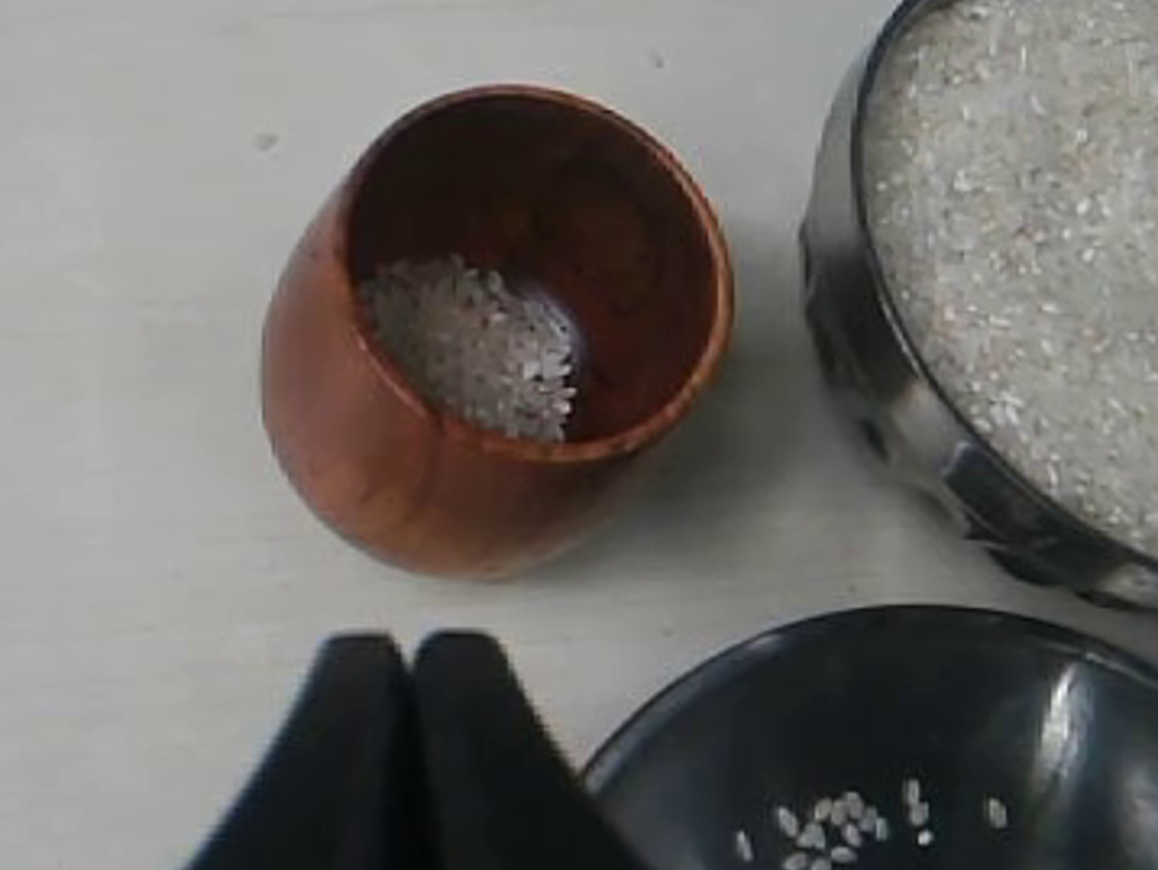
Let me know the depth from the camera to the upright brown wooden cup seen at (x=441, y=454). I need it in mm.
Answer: 239 mm
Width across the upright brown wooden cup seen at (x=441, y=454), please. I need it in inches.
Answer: 3 in
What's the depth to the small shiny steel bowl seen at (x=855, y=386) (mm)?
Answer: 295 mm
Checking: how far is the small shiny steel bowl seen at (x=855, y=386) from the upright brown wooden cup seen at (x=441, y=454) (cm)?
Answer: 10 cm
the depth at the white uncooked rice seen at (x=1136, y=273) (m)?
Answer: 0.30 m
